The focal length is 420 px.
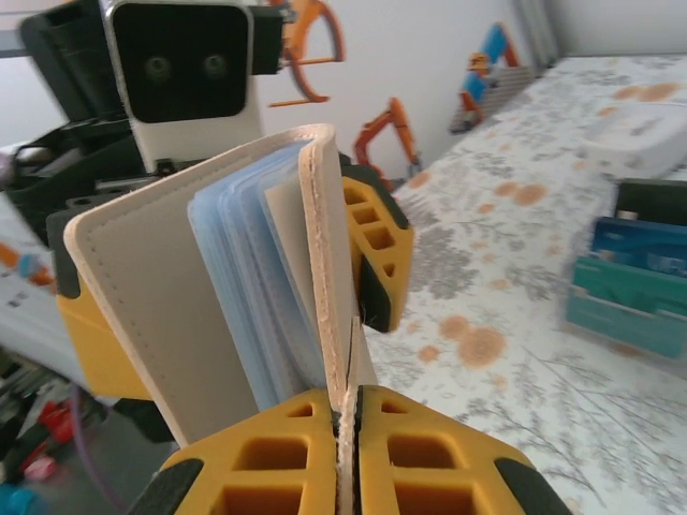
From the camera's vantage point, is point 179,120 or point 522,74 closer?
point 179,120

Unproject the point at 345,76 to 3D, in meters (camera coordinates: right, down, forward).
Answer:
(0.001, -0.301, 0.705)

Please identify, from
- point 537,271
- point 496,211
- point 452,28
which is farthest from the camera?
point 452,28

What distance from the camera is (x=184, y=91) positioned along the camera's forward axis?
0.151m

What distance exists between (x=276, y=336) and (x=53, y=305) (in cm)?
42.0

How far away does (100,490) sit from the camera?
584mm

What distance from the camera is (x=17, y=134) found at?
596 millimetres

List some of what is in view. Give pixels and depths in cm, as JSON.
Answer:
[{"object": "teal-and-blue striped block", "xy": [633, 284], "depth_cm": 31.6}]

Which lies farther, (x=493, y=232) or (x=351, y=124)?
(x=351, y=124)

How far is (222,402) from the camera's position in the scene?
11.1cm

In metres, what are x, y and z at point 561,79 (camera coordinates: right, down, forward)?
(0.348, -0.283, 0.671)

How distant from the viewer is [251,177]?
0.085m

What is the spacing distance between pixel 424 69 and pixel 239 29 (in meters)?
0.672

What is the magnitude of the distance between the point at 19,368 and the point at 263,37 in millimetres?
1322

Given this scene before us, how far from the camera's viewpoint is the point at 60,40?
190 millimetres

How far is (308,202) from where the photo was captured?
7.2cm

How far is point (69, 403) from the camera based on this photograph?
82.8cm
